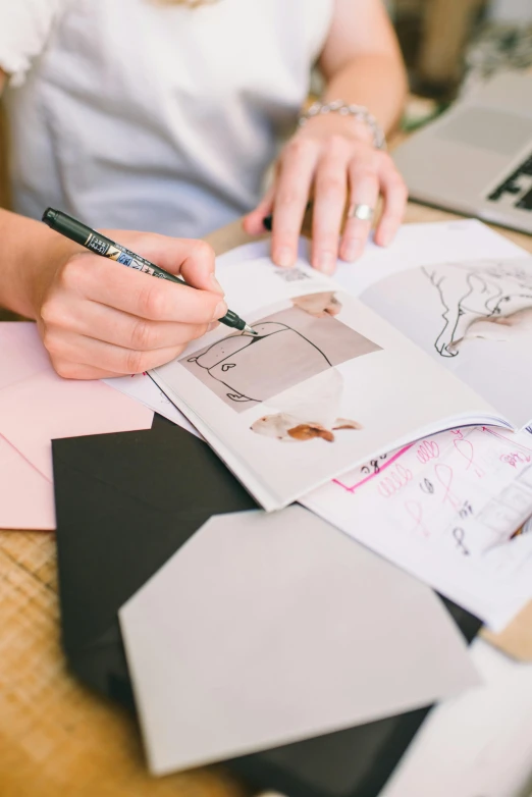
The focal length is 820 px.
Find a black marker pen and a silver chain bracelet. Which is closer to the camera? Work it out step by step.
Black marker pen: at (122, 255), depth ~ 45.3 cm
Silver chain bracelet: at (348, 112), depth ~ 67.8 cm
Depths: 45.3 < 67.8
Closer to the camera: black marker pen
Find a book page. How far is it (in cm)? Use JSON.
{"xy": [308, 383], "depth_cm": 45.6}
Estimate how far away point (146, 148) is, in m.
0.70
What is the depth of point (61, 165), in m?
0.71
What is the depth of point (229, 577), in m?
0.38
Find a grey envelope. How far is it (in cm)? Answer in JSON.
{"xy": [281, 641], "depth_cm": 35.9}
